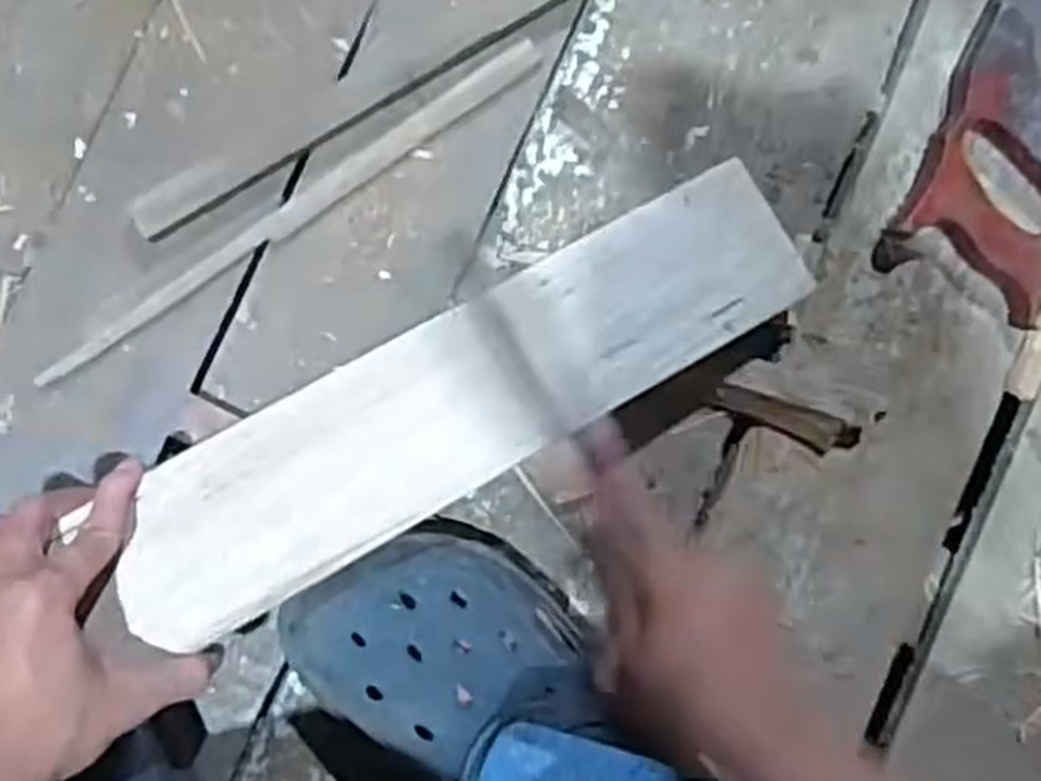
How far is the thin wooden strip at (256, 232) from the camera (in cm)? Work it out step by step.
Edge pixels: (36, 386), (538, 48)
Actual size: about 32.8 cm
Size in the image = sqrt((538 - 36)^2 + (386 - 48)^2) = 605 px
Focal length: about 1040 px
Depth = focal length * actual size / size in the image = 1040 * 32.8 / 605 = 56.4 cm
